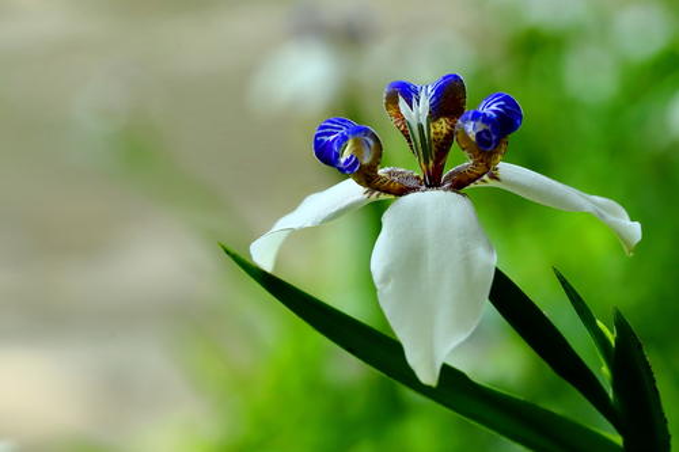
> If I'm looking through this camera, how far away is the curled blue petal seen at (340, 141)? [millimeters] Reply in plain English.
From the lens, the curled blue petal seen at (340, 141) is about 451mm away.
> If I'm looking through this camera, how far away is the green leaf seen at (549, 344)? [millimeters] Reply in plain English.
From the lens, the green leaf seen at (549, 344) is about 414mm away.
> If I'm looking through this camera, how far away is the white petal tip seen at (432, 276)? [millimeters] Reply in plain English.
From the lens, the white petal tip seen at (432, 276) is about 397mm away.
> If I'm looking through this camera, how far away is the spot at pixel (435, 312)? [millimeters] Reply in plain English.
From the lens, the spot at pixel (435, 312) is about 389mm away.
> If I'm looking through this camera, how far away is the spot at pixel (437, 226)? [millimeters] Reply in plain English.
From the lens, the spot at pixel (437, 226) is about 408mm away.
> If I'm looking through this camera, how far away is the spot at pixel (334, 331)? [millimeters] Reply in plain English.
From the lens, the spot at pixel (334, 331) is about 406mm away.
